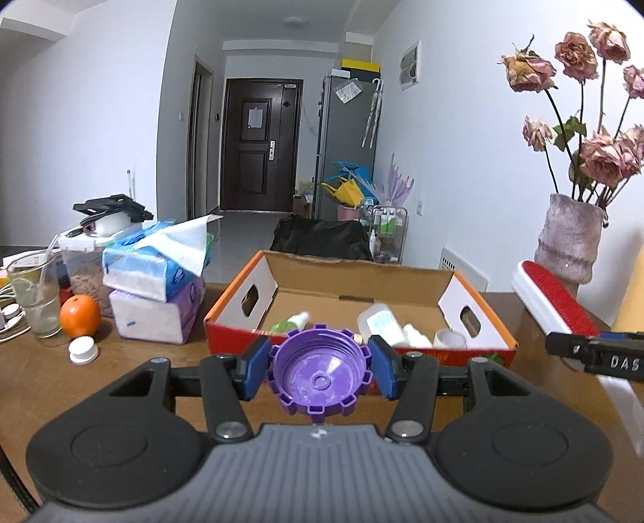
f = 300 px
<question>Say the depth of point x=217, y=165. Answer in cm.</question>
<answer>419.9 cm</answer>
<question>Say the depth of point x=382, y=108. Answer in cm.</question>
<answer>254.3 cm</answer>
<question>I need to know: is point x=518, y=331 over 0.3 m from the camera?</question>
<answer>yes</answer>
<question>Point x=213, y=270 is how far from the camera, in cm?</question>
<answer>242.6 cm</answer>
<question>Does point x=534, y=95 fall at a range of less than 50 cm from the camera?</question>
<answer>no</answer>
